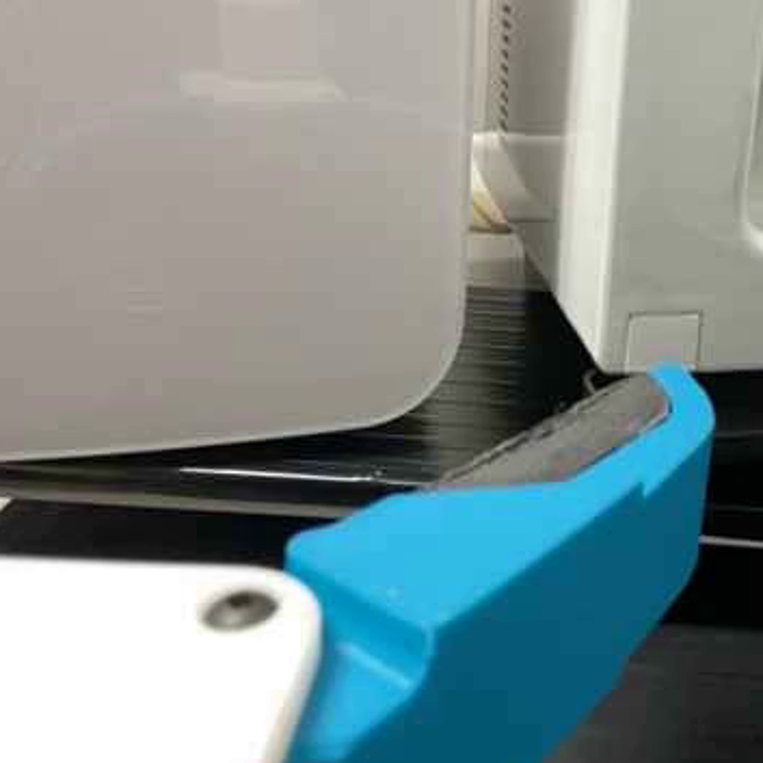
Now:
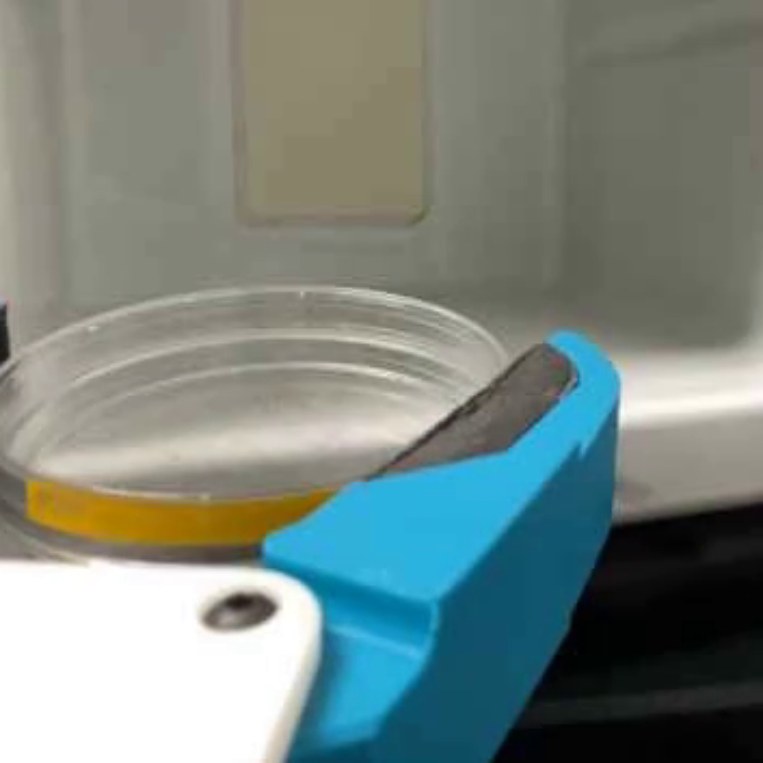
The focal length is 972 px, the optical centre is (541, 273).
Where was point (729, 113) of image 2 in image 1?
out of view
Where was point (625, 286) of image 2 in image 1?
out of view
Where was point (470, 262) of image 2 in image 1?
out of view
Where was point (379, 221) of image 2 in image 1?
out of view
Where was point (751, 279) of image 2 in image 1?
out of view
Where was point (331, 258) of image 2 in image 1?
out of view
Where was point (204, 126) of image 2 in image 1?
out of view
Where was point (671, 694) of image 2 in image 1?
out of view
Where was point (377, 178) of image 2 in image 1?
out of view
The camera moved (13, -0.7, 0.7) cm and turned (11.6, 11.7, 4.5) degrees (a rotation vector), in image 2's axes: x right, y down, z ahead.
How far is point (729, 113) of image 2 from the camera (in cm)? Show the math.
Match in image 1: out of view, so can't triangulate
Depth ≈ 40.2 cm
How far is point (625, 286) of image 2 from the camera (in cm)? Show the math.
Match in image 1: out of view, so can't triangulate
Depth ≈ 49.6 cm
